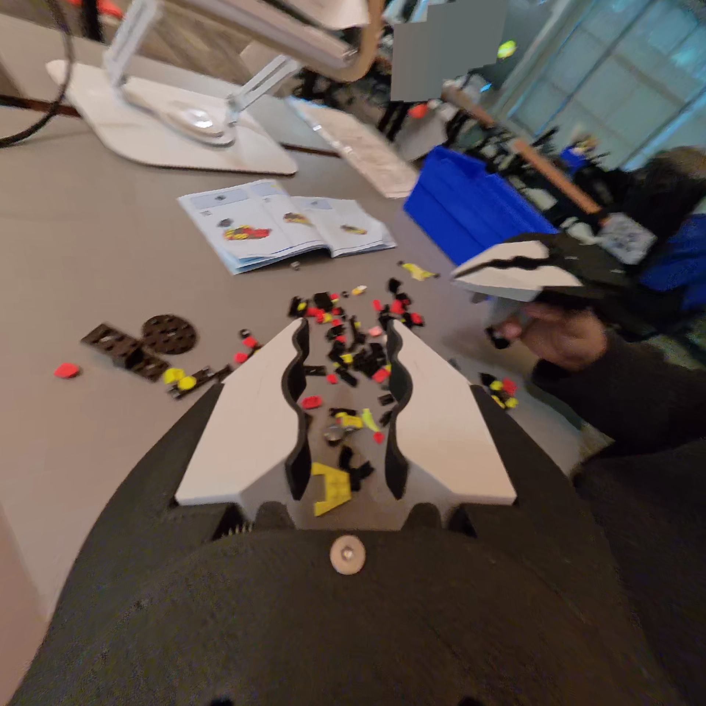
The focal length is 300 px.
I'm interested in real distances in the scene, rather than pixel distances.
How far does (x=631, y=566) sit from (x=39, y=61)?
0.701 meters

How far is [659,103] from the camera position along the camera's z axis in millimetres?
4536

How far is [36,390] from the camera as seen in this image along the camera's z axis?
153 millimetres

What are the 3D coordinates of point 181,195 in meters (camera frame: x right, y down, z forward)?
(-0.166, -0.153, 0.286)

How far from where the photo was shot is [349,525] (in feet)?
0.615

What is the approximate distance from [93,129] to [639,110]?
24.513 feet

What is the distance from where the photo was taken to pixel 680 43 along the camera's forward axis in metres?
4.219

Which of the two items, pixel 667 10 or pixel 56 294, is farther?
pixel 667 10

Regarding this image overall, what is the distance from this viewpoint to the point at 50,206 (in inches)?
8.43

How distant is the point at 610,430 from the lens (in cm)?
34.8

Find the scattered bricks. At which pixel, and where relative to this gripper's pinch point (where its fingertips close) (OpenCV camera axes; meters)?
(351,355), offset (-0.001, 0.017, 0.119)

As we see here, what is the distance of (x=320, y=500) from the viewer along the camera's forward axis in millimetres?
188

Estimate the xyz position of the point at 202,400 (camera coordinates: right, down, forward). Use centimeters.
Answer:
(-4.4, 1.4, 8.7)

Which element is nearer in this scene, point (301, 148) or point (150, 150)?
point (150, 150)

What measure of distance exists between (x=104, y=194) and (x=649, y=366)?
1.796 feet

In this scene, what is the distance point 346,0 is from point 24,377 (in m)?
0.421

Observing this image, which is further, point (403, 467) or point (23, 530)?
point (23, 530)

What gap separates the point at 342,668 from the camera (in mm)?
39
